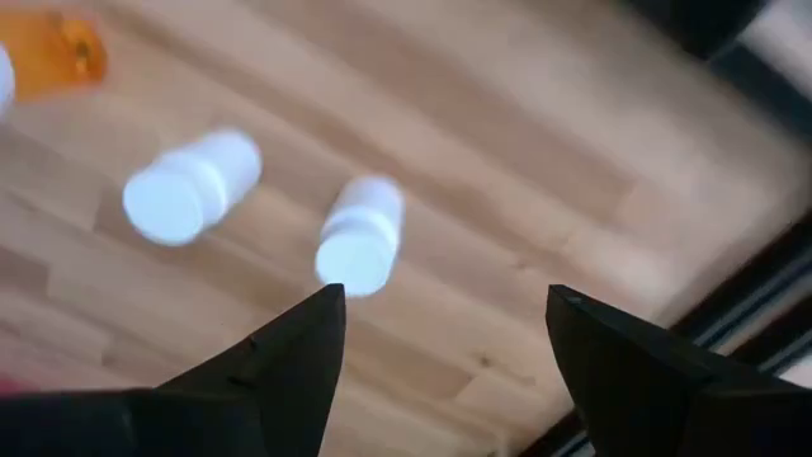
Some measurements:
In a top-to-bottom list of what's in the photo, would the orange bottle located at column 55, row 57 be placed ahead of the white cap located at column 184, row 191? yes
From the camera's view, which of left or right makes the statement 'the white cap located at column 184, row 191 lies to the ___ of the orange bottle located at column 55, row 57' untrue? left
The orange bottle located at column 55, row 57 gets reached by a sideways scan starting at the image centre if the scan goes which way, right or left? left
If pixel rows were numbered from the bottom of the photo upward, which of the white cap located at column 184, row 191 or the orange bottle located at column 55, row 57 would sit on a lower-numbered row? the white cap
